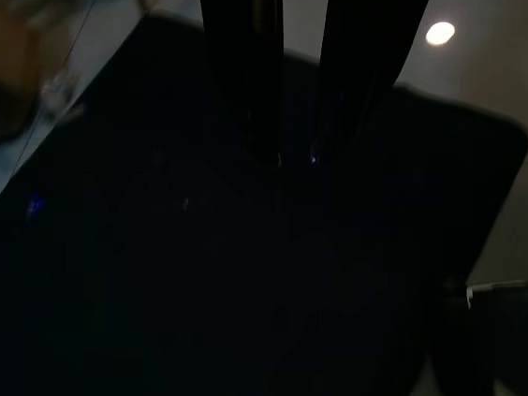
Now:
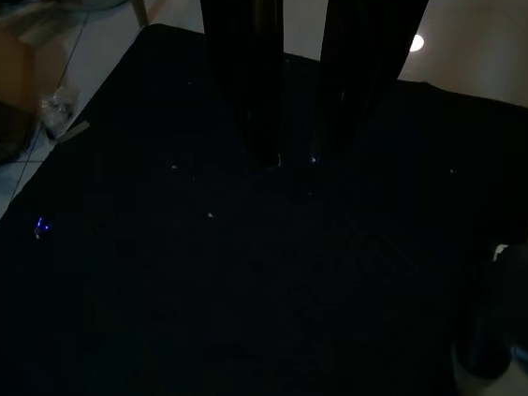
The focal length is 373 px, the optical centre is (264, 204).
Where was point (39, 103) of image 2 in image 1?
[42, 84]
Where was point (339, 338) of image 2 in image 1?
[290, 330]
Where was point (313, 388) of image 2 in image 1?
[260, 374]
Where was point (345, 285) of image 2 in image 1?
[302, 280]
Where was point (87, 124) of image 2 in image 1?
[84, 109]
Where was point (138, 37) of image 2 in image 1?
[136, 27]
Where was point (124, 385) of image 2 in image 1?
[92, 356]
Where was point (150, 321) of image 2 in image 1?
[121, 299]
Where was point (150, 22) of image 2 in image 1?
[151, 8]
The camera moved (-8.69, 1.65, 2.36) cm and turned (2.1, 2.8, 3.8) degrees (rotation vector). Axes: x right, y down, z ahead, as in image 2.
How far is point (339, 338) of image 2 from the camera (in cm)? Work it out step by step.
Match in image 1: (290, 330)
Lens distortion: small
With the camera's turn undone = (290, 330) rotated by (-2.1, -2.8, -3.8) degrees = (281, 344)
Shift in x = 281 - 339 = -58 px
Pixels from centre = 281 - 264 = 17 px
Depth = (focal length × move right - pixels from centre × move ahead) / shift = (373 × (-8.69) - 17 × 2.36) / (-58) = (-3241.37 - 40.12) / (-58) = -3281.49 / (-58) = 56.6 cm
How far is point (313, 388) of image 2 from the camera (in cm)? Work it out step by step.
Match in image 1: (260, 374)
Lens distortion: small
With the camera's turn undone = (260, 374) rotated by (-2.1, -2.8, -3.8) degrees = (253, 391)
Shift in x = 253 - 313 = -60 px
Pixels from centre = 253 - 264 = -11 px
Depth = (focal length × move right - pixels from centre × move ahead) / shift = (373 × (-8.69) - (-11) × 2.36) / (-60) = (-3241.37 - (-25.96)) / (-60) = -3215.41 / (-60) = 53.6 cm
